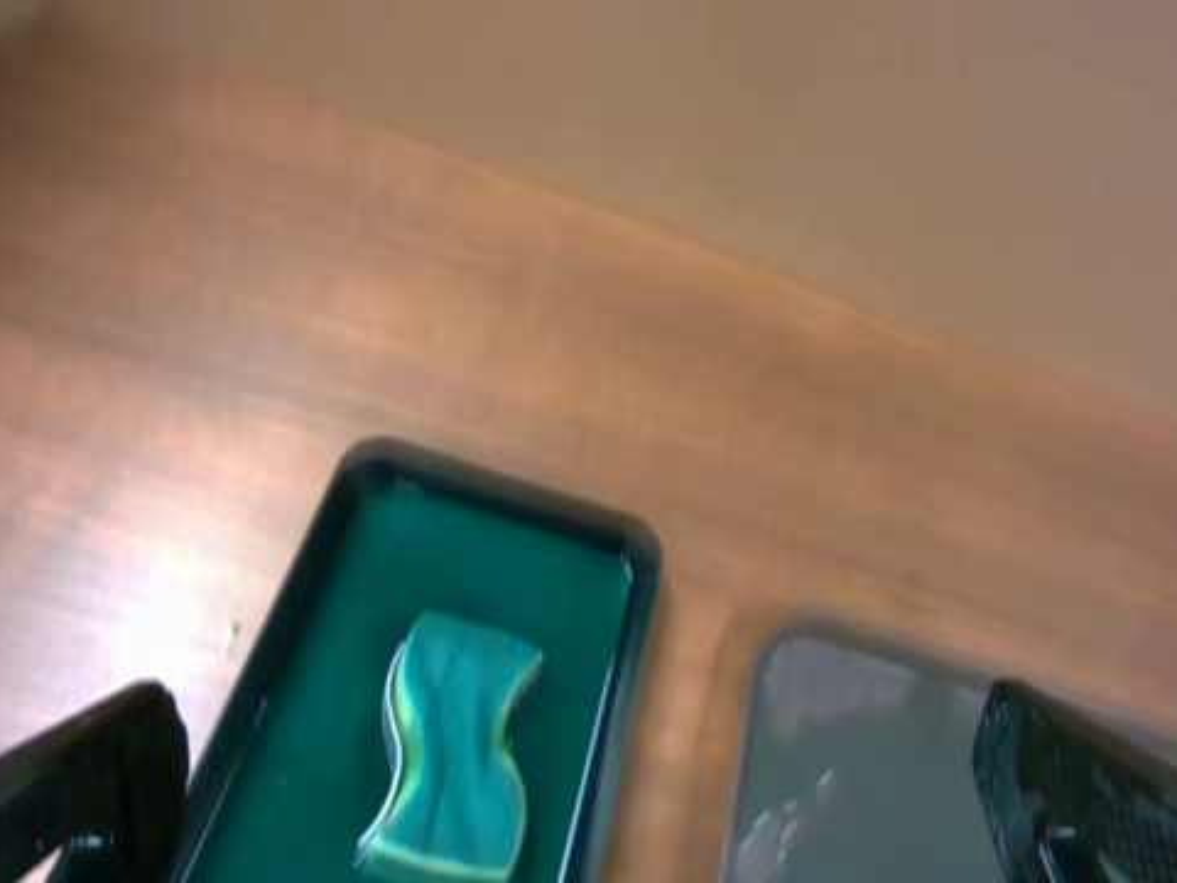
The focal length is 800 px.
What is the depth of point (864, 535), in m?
0.520
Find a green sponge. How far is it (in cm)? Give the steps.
Pixel: (447, 830)
Endpoints: (386, 743), (514, 764)
Apparent span = √((514 - 386)² + (764 - 743)²) = 130 px
Real span ≈ 6.2 cm
Distance from the camera = focal length × real span / apparent span = 800 × 6.2 / 130 = 38.2 cm
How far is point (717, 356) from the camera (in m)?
0.568
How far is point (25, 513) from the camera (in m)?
0.423
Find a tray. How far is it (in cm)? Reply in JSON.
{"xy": [442, 538], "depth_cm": 45.7}
